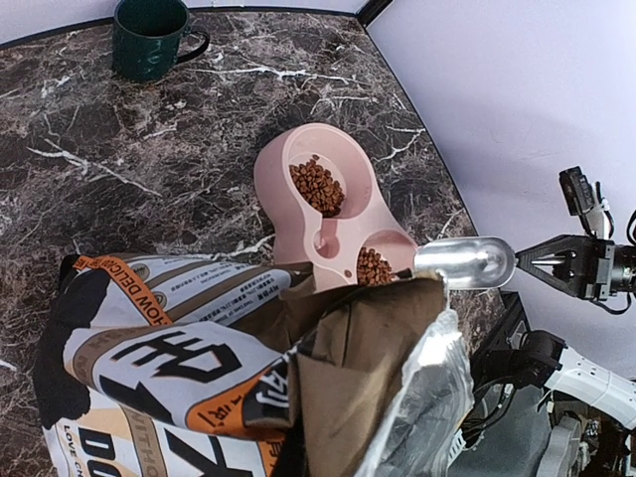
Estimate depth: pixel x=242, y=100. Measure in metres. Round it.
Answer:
0.43 m
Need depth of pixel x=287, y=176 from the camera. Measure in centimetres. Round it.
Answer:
37 cm
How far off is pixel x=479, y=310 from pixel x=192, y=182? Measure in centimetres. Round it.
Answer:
53 cm
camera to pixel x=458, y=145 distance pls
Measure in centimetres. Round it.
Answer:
66 cm
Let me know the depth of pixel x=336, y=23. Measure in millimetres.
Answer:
590 mm
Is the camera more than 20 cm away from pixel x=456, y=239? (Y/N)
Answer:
Y
